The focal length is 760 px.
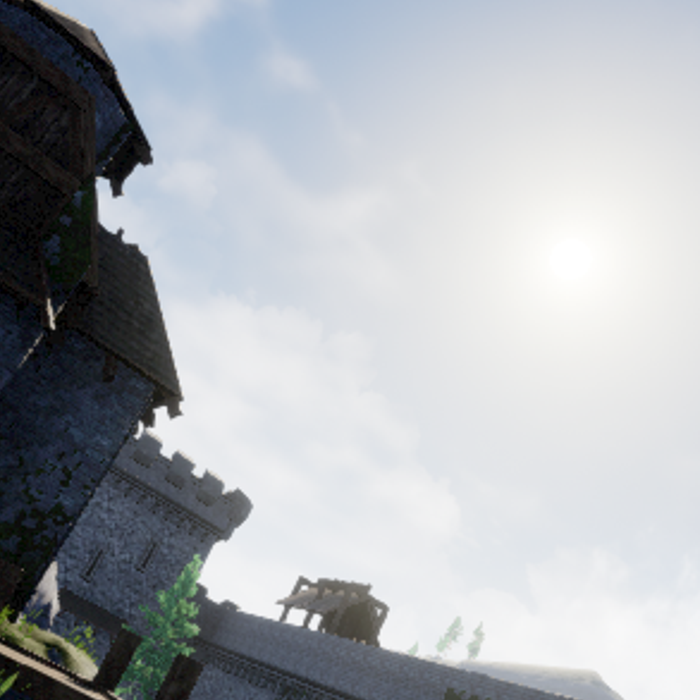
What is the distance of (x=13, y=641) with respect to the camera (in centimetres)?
1328

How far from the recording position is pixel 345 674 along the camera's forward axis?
123 feet

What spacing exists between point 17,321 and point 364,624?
36.8 m

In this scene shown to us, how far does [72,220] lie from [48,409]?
4.36 metres

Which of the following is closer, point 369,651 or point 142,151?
point 142,151

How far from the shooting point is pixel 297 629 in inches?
1717

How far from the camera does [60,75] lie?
1437cm

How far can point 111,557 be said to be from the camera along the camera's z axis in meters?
46.9

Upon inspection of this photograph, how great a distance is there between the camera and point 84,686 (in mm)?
12413

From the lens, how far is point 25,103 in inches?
550

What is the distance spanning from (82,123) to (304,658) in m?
34.4

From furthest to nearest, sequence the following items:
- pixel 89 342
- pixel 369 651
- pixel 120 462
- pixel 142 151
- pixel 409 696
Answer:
pixel 120 462, pixel 369 651, pixel 409 696, pixel 142 151, pixel 89 342

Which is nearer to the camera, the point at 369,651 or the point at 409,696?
the point at 409,696

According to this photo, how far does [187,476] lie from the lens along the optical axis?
49580 millimetres

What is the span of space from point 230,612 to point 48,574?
29.9 m

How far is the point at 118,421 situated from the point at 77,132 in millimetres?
6130

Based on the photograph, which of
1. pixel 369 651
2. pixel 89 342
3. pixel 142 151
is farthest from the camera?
pixel 369 651

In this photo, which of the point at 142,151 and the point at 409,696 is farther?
the point at 409,696

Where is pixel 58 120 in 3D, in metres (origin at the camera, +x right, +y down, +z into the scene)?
(-5.46, -4.21, 14.28)

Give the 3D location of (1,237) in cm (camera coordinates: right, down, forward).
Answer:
(-600, -188, 1300)

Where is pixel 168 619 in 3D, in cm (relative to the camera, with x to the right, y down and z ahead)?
(-976, 1446, 3956)

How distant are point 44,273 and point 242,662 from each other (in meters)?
39.4

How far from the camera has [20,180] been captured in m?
13.7
